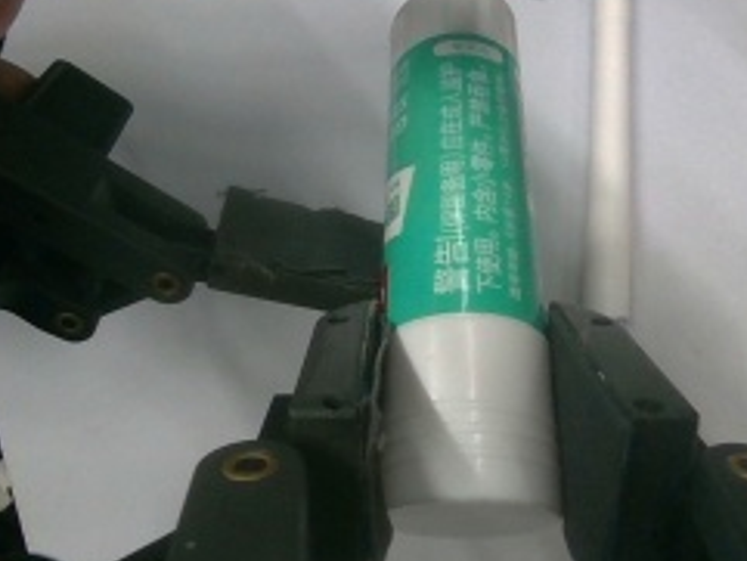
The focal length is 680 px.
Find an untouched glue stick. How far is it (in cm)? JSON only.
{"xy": [466, 444], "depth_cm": 7.2}
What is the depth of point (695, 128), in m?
0.213
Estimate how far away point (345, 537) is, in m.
0.073
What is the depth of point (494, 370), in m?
0.075
